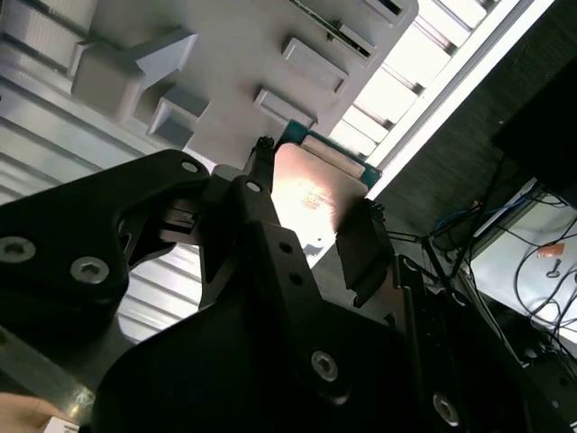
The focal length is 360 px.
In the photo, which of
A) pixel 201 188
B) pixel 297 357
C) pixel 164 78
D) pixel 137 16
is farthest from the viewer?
pixel 164 78

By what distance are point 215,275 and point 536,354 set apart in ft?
6.923

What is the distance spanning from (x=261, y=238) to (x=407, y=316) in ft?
0.135

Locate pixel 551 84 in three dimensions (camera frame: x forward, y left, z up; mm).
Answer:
(1096, -820, 405)

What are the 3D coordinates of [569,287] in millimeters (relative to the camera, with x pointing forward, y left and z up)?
(1389, -1110, -285)

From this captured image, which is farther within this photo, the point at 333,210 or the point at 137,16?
the point at 137,16

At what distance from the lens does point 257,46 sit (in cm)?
29.4

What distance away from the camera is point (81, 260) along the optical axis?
0.212 ft

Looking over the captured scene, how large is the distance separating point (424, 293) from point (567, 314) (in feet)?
5.999

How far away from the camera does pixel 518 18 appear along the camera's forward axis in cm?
28.4

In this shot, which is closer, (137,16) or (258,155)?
(258,155)

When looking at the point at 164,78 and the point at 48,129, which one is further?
the point at 48,129

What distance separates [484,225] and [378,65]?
1010 millimetres

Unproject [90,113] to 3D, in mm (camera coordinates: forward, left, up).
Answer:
(336, 186, 96)

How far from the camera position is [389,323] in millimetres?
93

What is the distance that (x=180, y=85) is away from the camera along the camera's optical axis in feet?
1.027

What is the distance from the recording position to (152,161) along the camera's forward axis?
100 mm

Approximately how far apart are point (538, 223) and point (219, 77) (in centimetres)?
130.5

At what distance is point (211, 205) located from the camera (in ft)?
0.341

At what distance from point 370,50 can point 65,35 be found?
254mm

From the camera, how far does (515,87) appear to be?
1.115 meters

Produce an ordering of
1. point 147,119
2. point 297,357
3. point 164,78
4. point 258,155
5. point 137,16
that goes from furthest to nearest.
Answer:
point 147,119, point 164,78, point 137,16, point 258,155, point 297,357

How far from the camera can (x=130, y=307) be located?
1.565ft
